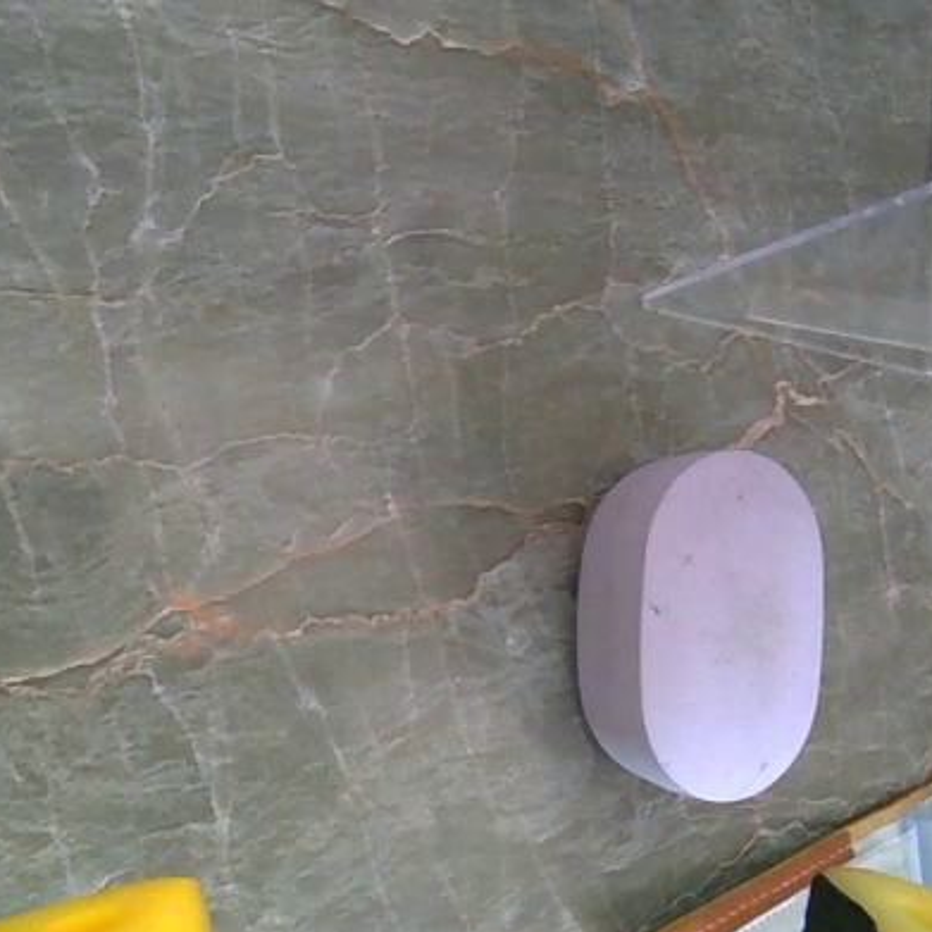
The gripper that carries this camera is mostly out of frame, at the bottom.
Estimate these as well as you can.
Operator: Horizontal and vertical move so the jaws point at the lavender oval block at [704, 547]? Round it. Reply in plain English.
Robot: 3 centimeters right and 1 centimeter up, roughly.
